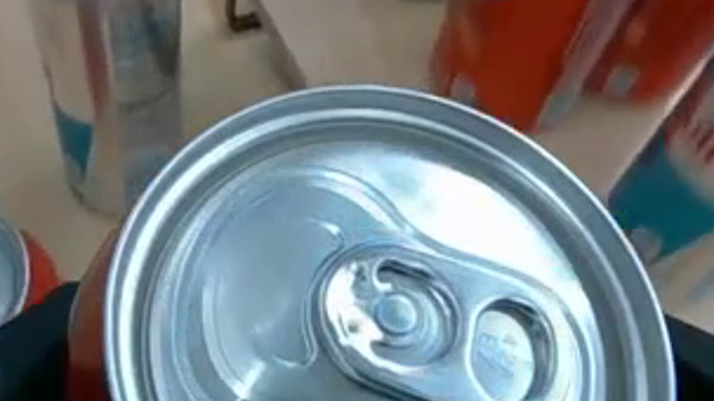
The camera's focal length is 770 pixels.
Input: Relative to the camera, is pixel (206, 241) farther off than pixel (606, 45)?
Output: no
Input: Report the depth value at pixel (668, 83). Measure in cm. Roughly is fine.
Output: 35
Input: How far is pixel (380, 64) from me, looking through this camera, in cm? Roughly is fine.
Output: 35
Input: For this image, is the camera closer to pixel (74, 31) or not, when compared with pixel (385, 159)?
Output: no
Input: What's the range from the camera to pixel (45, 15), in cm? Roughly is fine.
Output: 25
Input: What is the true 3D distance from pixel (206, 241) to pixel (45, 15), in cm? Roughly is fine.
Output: 21
